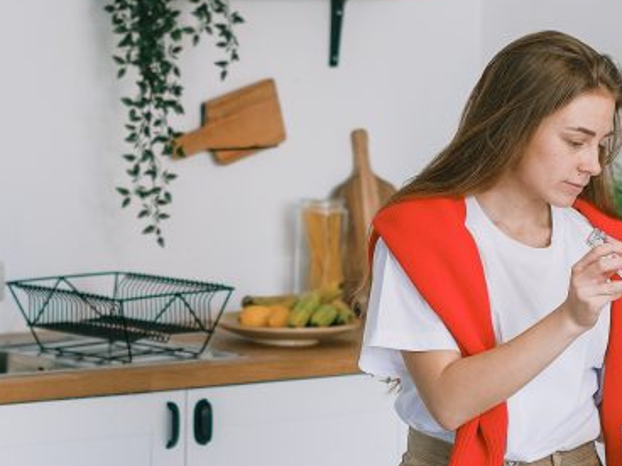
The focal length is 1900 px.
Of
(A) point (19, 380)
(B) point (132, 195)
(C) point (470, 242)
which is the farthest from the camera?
(B) point (132, 195)

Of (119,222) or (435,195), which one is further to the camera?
(119,222)

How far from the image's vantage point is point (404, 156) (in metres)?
4.99

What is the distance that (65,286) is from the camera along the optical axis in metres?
4.33

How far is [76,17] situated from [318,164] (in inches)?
30.8

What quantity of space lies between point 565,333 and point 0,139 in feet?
6.92

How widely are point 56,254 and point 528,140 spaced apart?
6.26ft

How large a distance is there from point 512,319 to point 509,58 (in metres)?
0.38

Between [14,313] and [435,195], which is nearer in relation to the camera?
[435,195]

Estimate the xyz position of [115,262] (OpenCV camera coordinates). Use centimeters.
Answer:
(-46, 7, 450)

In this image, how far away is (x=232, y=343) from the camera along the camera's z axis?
171 inches

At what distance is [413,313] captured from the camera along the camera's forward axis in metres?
2.71

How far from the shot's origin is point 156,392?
12.9 ft

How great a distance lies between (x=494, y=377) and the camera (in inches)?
102

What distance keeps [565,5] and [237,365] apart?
148cm

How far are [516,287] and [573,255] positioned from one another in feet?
0.40

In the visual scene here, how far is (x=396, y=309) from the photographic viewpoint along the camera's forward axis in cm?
271

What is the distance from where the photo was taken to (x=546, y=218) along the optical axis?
2888mm

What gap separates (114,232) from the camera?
4.49 metres

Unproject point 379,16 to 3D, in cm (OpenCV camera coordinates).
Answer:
(18, -56, 492)

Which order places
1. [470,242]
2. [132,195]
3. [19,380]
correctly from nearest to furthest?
[470,242]
[19,380]
[132,195]

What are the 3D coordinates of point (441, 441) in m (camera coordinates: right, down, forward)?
(0.19, 0.31, 2.85)

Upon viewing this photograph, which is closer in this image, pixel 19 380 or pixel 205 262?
pixel 19 380
